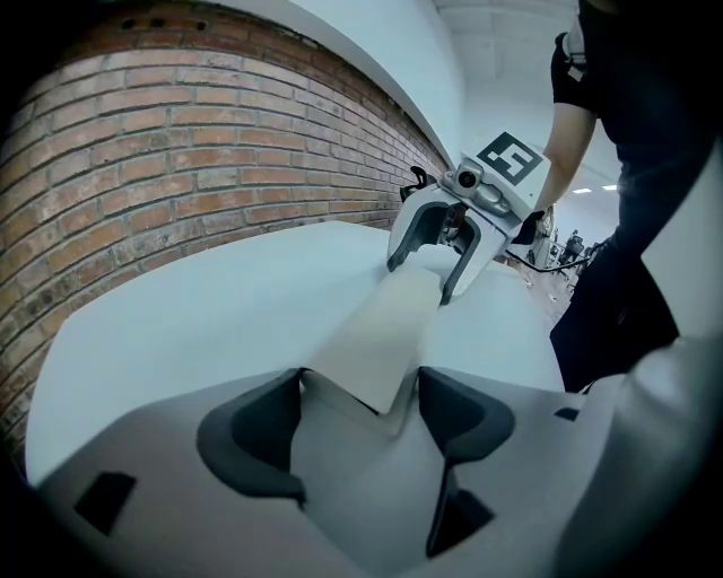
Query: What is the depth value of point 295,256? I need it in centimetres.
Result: ~29 centimetres
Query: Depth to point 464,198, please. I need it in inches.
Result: ~6 inches
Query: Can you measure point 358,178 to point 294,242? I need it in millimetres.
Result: ~612 millimetres
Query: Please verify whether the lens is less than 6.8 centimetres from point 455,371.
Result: nope
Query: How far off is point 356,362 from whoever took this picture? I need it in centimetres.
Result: ~8 centimetres
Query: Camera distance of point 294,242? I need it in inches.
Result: ~14 inches
